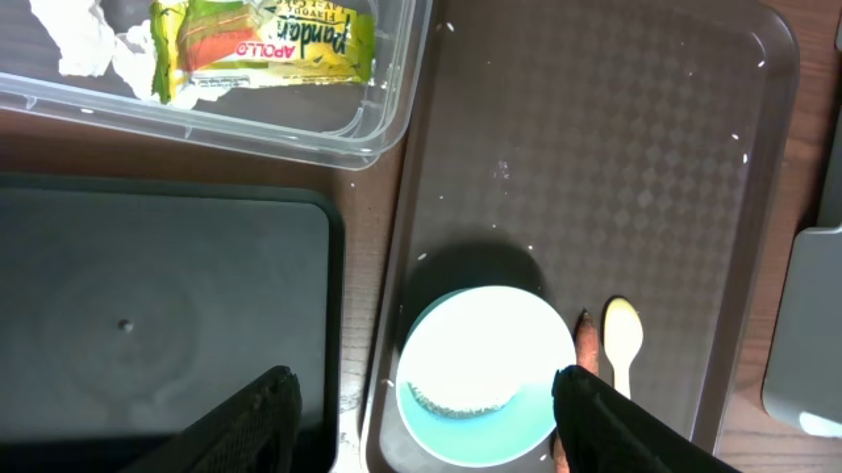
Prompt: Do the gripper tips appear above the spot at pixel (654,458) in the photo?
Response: yes

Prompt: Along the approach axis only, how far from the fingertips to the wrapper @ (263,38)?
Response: 7.8 inches

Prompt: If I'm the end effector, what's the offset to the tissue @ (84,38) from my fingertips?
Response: left: 7.3 inches, up: 2.7 inches, forward: 7.2 inches

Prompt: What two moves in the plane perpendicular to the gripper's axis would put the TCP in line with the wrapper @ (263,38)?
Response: left: 3.6 inches, up: 2.6 inches

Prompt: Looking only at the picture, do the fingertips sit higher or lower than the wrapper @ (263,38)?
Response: lower

